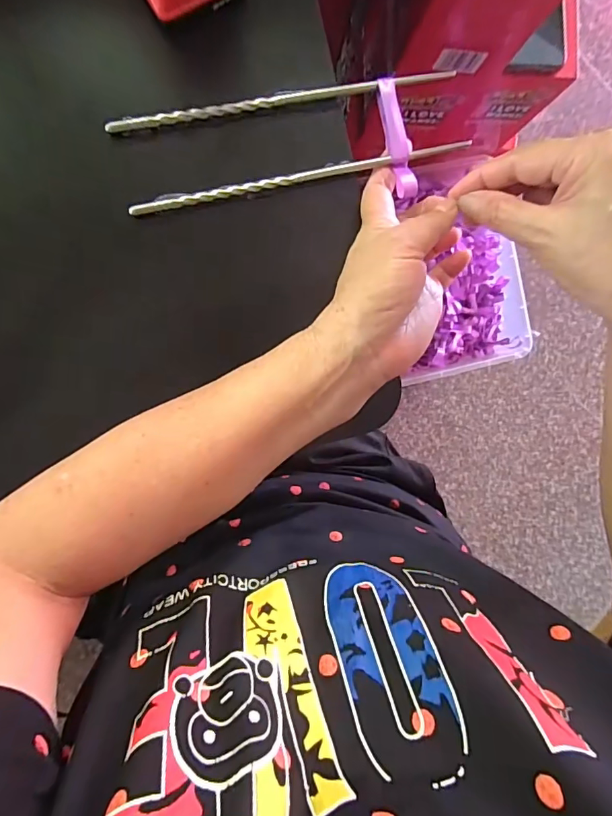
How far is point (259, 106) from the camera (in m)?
0.284
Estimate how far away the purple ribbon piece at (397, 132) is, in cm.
29.8
